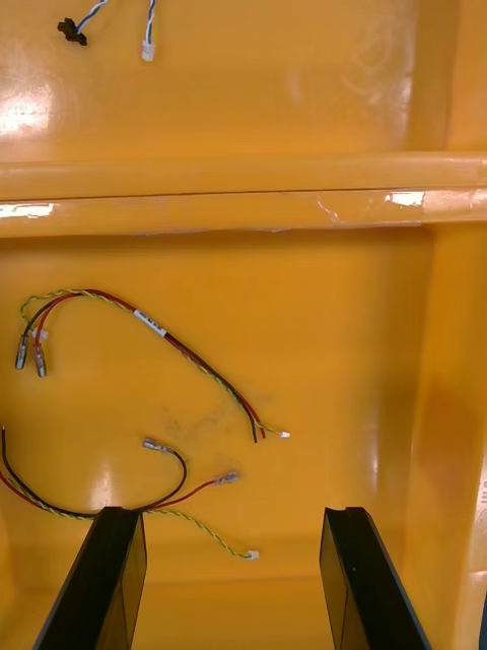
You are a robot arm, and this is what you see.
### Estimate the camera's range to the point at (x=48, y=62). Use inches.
8.4 inches

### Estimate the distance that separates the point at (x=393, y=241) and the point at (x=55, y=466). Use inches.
10.6 inches

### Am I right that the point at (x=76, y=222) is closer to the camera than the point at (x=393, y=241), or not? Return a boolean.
True

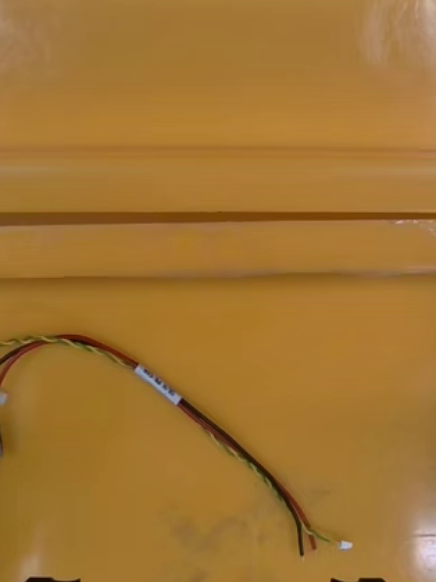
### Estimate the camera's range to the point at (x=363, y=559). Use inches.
10.0 inches

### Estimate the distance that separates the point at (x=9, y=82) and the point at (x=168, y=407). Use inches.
5.6 inches

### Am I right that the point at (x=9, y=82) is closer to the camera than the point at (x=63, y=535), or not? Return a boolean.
True

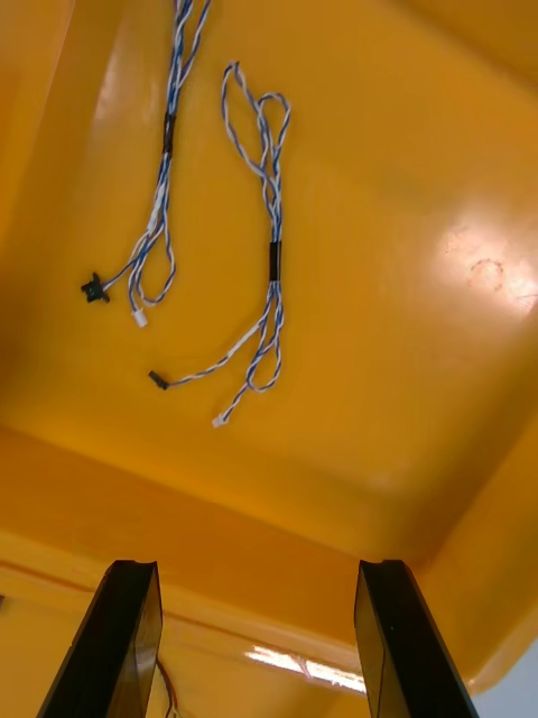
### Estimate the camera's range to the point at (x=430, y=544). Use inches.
11.2 inches

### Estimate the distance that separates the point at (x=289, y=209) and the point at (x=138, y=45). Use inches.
3.7 inches

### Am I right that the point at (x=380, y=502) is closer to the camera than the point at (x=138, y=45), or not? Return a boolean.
False

